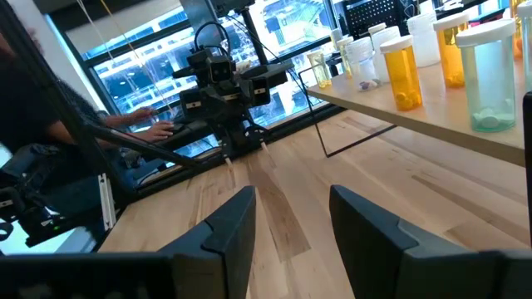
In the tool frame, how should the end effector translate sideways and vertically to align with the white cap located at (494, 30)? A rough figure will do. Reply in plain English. The sideways and vertical offset from the gripper's axis to the white cap located at (494, 30) is 11 cm right and 7 cm up.
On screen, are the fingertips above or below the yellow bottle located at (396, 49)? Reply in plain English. In the image, the fingertips are below the yellow bottle located at (396, 49).
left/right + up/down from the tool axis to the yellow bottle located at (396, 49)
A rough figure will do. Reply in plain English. Needs 9 cm right and 6 cm up to point at the yellow bottle located at (396, 49).
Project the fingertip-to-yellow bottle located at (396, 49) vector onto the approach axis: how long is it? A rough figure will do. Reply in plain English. Something like 14 cm.
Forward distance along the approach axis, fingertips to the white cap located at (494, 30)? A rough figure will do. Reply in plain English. I'd say 7 cm.
